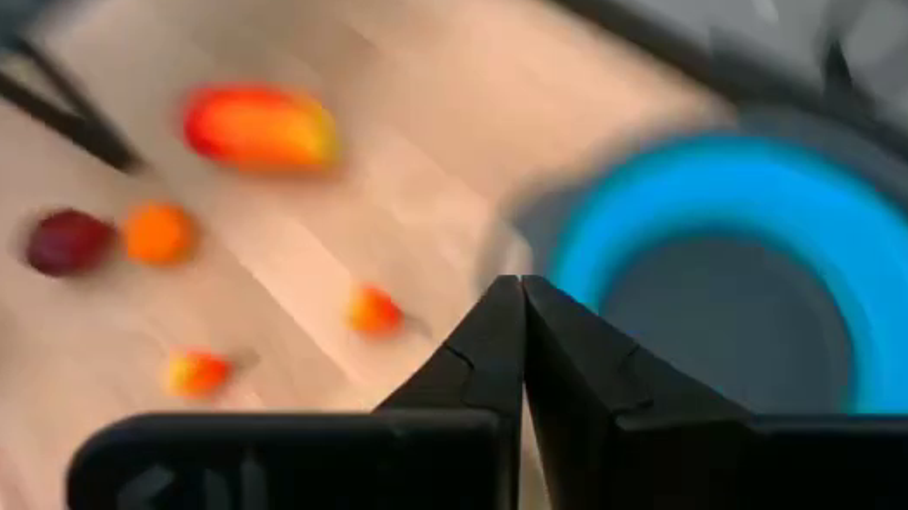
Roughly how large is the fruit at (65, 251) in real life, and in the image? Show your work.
Actual size ≈ 4.6 cm
Opposite edges: (54, 276), (82, 213)
Apparent size = √((82 - 54)² + (276 - 213)²) = 69 px
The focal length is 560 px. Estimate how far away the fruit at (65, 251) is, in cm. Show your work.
Depth = focal length · actual size / apparent size = 560 · 4.6 / 69 = 37.3 cm
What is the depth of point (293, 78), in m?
0.446
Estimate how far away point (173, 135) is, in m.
0.439
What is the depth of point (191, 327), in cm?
37.0
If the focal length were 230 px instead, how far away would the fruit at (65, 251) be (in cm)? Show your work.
Depth = focal length · actual size / apparent size = 230 · 4.6 / 69 = 15.3 cm
